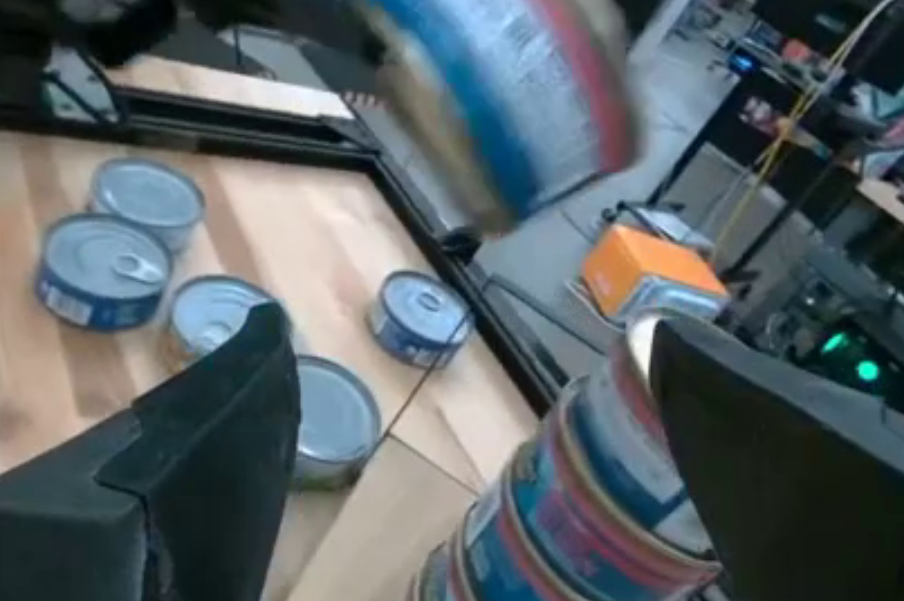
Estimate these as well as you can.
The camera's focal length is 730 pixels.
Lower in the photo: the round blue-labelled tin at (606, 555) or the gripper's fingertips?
the round blue-labelled tin at (606, 555)
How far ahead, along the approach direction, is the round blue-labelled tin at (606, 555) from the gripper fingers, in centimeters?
about 10.7 cm
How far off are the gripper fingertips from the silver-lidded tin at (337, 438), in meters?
about 0.372 m
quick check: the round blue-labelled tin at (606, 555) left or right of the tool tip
right
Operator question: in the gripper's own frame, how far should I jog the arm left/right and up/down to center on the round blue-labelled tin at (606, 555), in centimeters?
5.6 cm to the right, 15.0 cm down
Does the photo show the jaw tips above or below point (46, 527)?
above
